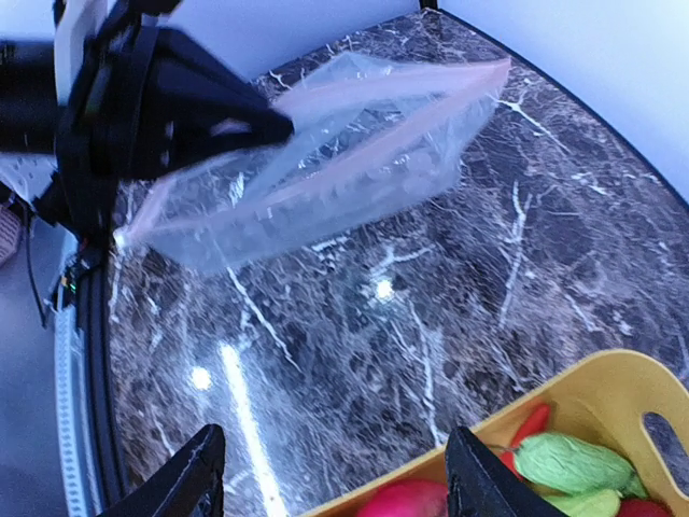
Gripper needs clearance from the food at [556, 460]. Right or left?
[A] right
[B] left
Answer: B
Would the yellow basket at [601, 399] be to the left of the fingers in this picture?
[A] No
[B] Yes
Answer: A
